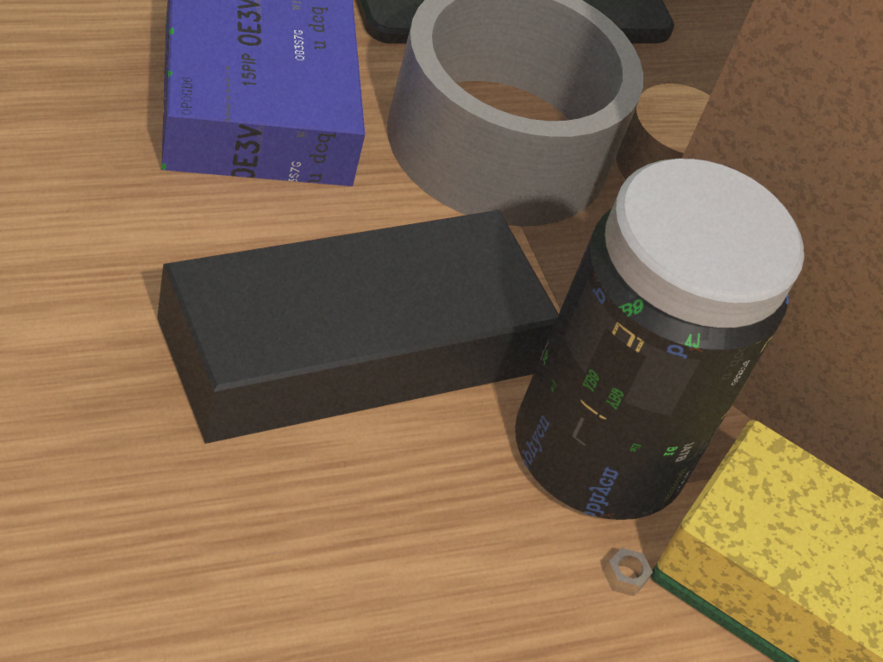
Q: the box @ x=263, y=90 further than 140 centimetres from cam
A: No
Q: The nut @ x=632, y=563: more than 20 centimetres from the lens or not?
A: Yes
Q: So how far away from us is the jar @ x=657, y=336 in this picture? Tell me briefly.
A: Close to 44.0 centimetres.
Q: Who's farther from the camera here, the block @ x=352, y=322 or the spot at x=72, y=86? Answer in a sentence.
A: The spot at x=72, y=86 lies farther out.
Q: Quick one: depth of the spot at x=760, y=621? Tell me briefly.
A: About 48.4 centimetres.
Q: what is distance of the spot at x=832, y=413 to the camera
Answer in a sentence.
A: That's 53.1 centimetres.
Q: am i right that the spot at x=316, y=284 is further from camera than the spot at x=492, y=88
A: No
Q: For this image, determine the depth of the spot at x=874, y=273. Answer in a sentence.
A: Its depth is about 48.9 centimetres.
